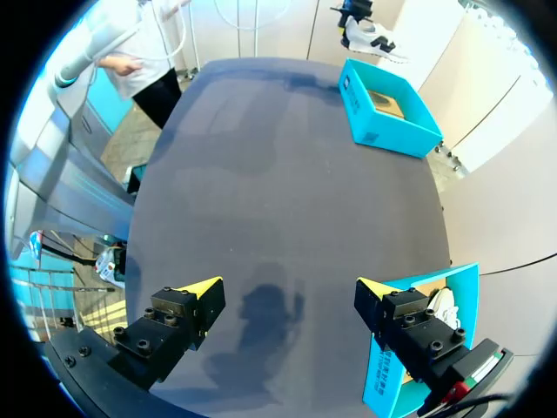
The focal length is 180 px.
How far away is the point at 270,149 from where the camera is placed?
47.5 cm

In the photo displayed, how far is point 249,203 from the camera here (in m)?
0.421

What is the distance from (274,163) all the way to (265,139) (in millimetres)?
86

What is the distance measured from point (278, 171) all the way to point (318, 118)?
0.813 ft

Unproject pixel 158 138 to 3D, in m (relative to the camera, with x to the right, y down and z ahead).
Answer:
(-0.442, -0.256, 0.460)

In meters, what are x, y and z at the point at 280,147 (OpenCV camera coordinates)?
(-0.027, -0.183, 0.480)

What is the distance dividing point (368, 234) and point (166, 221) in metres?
0.506

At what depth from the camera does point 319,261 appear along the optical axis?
0.395m

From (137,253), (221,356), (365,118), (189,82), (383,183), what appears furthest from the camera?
(189,82)

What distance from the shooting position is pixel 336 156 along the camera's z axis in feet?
1.608

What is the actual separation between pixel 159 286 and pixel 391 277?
57.2cm

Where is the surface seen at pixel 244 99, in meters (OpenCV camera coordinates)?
(-0.162, -0.402, 0.539)

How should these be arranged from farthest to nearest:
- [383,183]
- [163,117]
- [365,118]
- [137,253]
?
1. [163,117]
2. [383,183]
3. [365,118]
4. [137,253]

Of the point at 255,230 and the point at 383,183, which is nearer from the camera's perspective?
the point at 255,230

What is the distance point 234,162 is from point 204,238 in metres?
0.208

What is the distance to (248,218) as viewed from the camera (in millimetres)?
410

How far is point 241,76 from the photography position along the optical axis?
59.4cm

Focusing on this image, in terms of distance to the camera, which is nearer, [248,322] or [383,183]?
[248,322]

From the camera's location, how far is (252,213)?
414 mm

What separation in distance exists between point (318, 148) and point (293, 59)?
0.627 m

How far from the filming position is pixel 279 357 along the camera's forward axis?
0.316 meters

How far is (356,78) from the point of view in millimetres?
448
